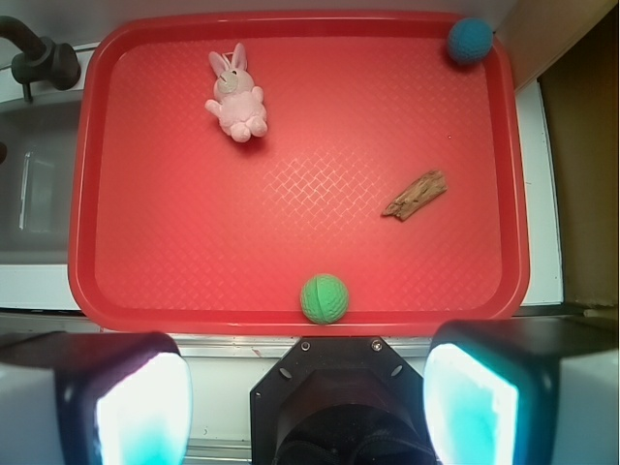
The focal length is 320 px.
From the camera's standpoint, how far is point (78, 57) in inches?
12.85

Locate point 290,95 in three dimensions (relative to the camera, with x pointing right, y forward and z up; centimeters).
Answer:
(-0.4, 30.9, 13.8)

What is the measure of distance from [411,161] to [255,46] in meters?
0.194

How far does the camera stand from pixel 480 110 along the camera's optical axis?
0.995 feet

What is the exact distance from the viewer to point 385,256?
0.292 metres

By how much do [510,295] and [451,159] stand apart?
0.446 ft

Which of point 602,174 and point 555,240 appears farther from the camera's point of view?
point 555,240

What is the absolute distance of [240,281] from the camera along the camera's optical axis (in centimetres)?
29.4

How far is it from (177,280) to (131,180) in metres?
0.108

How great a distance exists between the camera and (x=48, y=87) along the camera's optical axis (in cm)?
32.1

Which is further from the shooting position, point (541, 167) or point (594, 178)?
point (541, 167)

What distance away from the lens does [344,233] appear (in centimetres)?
29.5

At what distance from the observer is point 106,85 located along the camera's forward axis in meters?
0.314

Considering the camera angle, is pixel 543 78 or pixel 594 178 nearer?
pixel 594 178

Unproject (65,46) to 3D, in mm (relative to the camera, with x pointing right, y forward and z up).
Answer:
(-238, 303, 198)

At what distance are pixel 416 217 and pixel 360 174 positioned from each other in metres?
0.065

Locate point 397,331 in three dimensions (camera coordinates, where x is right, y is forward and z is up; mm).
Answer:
(90, 276, -82)

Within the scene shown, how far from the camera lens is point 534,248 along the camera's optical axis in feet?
0.958

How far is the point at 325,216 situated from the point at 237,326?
0.126 m

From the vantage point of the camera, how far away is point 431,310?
0.286 m

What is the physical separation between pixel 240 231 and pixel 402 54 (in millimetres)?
238
